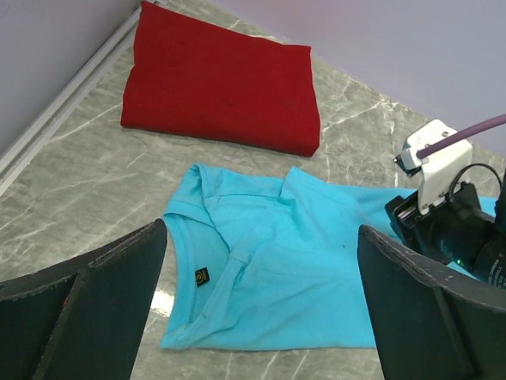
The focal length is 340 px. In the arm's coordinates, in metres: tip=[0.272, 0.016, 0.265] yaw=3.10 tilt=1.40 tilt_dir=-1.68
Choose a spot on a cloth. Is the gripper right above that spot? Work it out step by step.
Cloth: pixel (273, 241)
Going straight down, the gripper lands at: (185, 316)
Error right in the picture ≈ 0.095 m
Error up in the picture ≈ 0.095 m
Picture right, in the arm's axes = (cos(yaw), sin(yaw)) = (cos(3.10), sin(3.10)) = (-0.999, 0.042)
Picture up, in the arm's axes = (-sin(yaw), cos(yaw)) = (-0.042, -0.999)
Move = error right × picture right + error up × picture up = 0.095 × (-0.999, 0.042) + 0.095 × (-0.042, -0.999) = (-0.099, -0.091) m
Goal = tip + move = (0.272, 0.016) + (-0.099, -0.091) = (0.173, -0.075) m
Distance to move = √((-0.099)² + (-0.091)²) = 0.134 m
Lined up (within 0.02 m)? 0.134 ≥ 0.02, so no
